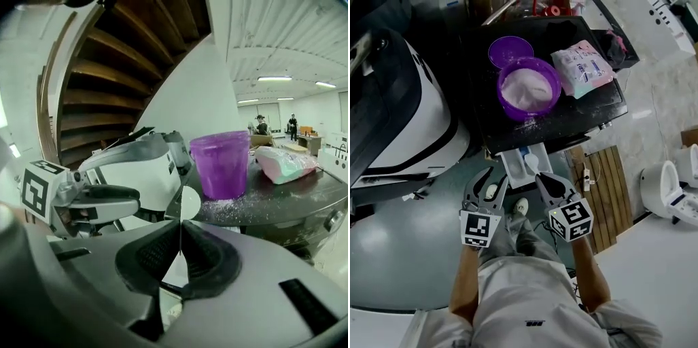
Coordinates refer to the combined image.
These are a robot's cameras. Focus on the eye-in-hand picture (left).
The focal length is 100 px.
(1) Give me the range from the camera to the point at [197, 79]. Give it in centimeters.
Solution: 114
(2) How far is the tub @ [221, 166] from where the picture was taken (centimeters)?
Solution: 22
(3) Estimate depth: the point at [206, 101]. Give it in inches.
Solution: 49
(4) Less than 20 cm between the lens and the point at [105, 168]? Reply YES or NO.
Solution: NO.
